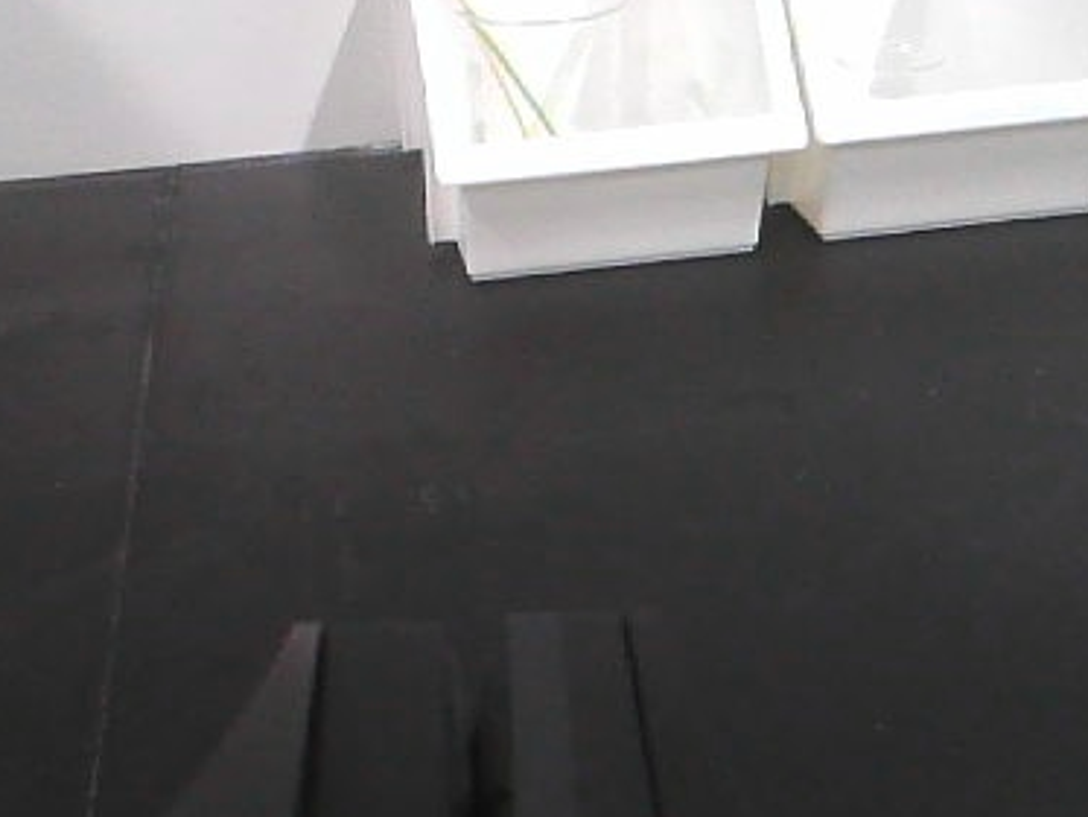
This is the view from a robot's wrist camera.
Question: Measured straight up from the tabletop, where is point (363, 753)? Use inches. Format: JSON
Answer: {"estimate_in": 7.4}

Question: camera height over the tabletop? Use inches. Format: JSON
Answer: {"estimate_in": 10.0}

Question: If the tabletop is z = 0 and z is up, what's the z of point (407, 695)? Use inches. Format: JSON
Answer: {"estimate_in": 7.3}

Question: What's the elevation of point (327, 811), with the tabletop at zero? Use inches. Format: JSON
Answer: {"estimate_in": 7.4}

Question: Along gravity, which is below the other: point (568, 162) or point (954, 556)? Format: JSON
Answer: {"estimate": "point (954, 556)"}

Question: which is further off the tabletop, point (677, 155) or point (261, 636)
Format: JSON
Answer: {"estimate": "point (677, 155)"}

